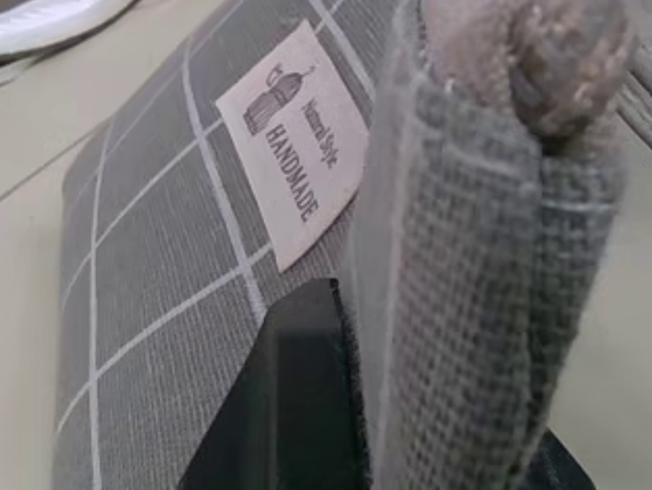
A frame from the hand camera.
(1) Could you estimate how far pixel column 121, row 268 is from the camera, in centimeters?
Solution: Roughly 16 centimeters from the viewpoint.
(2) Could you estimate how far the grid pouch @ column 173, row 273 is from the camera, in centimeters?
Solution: Roughly 14 centimeters from the viewpoint.
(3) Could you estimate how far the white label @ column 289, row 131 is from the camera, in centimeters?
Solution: Roughly 14 centimeters from the viewpoint.
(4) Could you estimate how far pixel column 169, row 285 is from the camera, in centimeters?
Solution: Roughly 14 centimeters from the viewpoint.
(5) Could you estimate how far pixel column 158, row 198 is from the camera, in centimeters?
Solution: Roughly 16 centimeters from the viewpoint.
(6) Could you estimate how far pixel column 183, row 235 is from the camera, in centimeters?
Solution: Roughly 15 centimeters from the viewpoint.
